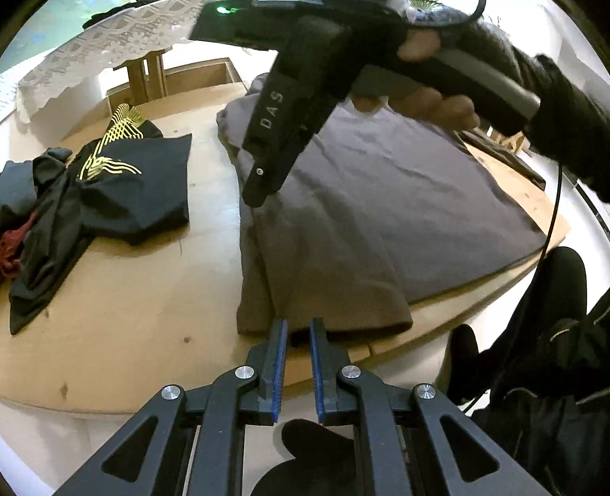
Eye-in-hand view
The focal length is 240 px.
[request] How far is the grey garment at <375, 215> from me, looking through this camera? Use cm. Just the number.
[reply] 22.6
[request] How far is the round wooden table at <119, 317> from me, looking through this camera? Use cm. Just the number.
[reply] 14.7
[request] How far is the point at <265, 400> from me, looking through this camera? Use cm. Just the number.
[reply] 6.5
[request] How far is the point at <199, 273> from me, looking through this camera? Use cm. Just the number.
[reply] 18.2
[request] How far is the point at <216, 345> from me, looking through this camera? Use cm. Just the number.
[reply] 14.9
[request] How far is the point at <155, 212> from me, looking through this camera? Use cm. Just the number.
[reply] 19.3
